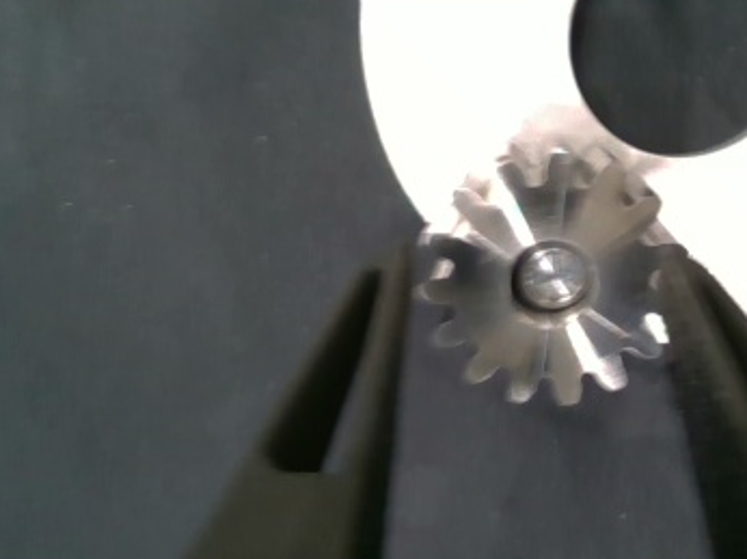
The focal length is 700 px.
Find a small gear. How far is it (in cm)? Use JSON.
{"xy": [542, 249], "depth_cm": 12.1}
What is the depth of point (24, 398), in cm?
18.1
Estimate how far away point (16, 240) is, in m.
0.170
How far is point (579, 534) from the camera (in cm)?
18.9
